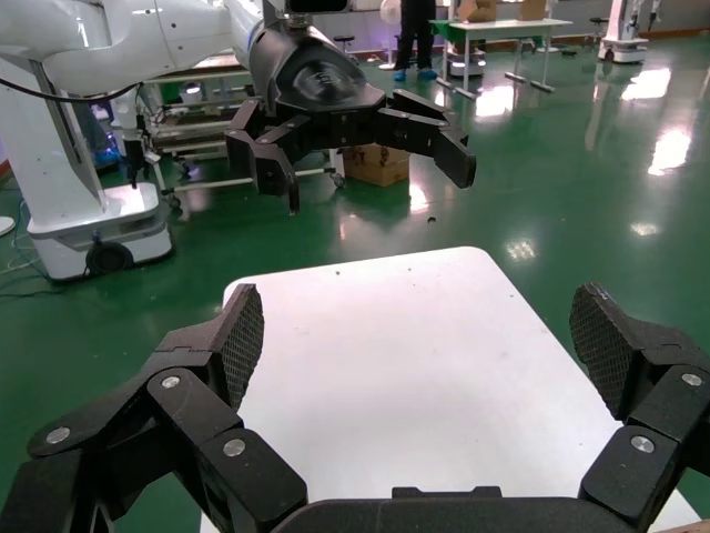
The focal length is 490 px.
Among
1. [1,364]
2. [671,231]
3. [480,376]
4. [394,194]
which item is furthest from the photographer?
[394,194]

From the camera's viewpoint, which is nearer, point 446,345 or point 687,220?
point 446,345

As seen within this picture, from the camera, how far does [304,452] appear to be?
2.181ft

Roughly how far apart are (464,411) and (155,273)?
2.103 meters

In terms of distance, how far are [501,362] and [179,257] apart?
7.024 ft

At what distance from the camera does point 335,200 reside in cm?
302.7

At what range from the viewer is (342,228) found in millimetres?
2722

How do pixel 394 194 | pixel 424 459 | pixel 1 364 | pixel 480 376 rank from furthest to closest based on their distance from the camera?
pixel 394 194
pixel 1 364
pixel 480 376
pixel 424 459

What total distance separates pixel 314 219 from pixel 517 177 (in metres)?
1.381

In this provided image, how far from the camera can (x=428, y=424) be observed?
687mm

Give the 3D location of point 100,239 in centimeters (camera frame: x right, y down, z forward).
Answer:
(-122.0, -13.0, 239.9)

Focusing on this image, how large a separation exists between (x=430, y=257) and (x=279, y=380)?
1.474ft

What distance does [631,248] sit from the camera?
232.1 cm

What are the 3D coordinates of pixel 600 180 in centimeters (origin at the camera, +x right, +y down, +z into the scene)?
(157.5, -55.1, 300.3)

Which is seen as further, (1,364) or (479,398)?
(1,364)

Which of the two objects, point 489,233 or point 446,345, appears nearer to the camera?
point 446,345

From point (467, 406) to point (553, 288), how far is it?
156.6 centimetres

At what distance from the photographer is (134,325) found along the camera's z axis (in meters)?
2.109

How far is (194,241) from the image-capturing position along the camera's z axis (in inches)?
106.39

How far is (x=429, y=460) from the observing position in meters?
0.638

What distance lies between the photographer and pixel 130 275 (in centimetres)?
244.6

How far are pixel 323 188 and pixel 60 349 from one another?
1771 mm

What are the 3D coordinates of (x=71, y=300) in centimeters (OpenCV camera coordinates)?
(-130.3, 15.7, 230.2)
